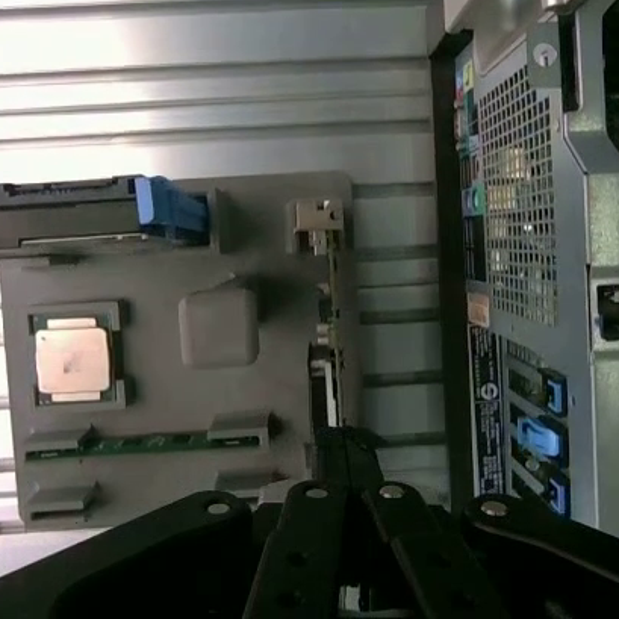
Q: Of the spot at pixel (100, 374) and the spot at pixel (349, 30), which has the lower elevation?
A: spot at pixel (349, 30)
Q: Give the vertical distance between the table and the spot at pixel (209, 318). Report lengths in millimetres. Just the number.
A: 146
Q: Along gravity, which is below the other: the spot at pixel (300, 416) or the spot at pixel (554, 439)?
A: spot at pixel (300, 416)
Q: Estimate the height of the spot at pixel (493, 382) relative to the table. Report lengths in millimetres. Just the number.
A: 17
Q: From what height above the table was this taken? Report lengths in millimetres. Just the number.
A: 375
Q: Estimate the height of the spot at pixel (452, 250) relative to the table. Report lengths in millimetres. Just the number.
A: 17
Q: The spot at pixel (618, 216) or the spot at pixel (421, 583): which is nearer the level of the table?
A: spot at pixel (618, 216)
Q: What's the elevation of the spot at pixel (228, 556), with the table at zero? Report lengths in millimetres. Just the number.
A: 279
